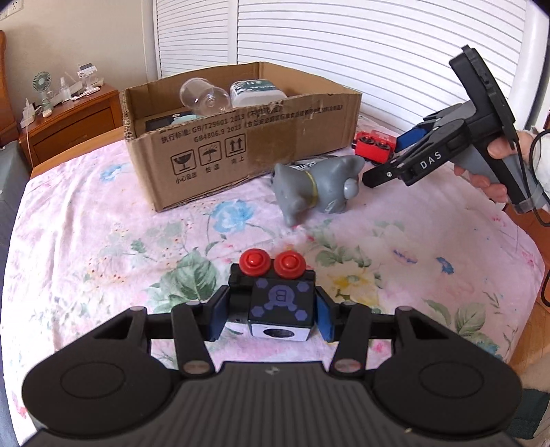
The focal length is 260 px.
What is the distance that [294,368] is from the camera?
2.34 inches

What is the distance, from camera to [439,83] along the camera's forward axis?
349 millimetres

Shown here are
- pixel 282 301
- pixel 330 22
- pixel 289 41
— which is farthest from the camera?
pixel 289 41

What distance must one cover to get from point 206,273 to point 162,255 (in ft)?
0.133

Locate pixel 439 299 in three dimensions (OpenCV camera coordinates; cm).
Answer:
(13.2, 5.4, 16.4)

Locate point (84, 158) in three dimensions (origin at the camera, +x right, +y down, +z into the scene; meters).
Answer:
(-0.272, -0.105, 0.288)

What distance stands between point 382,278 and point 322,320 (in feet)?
0.278

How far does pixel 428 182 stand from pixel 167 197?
29.1cm

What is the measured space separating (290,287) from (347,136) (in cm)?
22.4

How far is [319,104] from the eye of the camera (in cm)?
23.2

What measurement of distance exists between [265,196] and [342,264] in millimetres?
96

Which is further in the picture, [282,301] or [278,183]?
[278,183]

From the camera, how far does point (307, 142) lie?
258mm

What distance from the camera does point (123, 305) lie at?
15.4 centimetres

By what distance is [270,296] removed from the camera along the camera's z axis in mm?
132

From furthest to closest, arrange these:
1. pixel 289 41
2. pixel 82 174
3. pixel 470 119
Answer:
pixel 289 41
pixel 82 174
pixel 470 119

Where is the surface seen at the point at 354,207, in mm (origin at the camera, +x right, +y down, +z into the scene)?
(78, -21, 231)

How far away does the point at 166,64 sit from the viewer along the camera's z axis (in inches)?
41.64

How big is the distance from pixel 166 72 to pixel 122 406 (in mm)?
1480

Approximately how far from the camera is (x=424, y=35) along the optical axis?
12.19 inches

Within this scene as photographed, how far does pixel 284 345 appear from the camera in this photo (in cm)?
14.4

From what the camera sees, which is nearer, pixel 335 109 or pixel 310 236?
pixel 310 236

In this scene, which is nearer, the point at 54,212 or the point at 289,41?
the point at 54,212
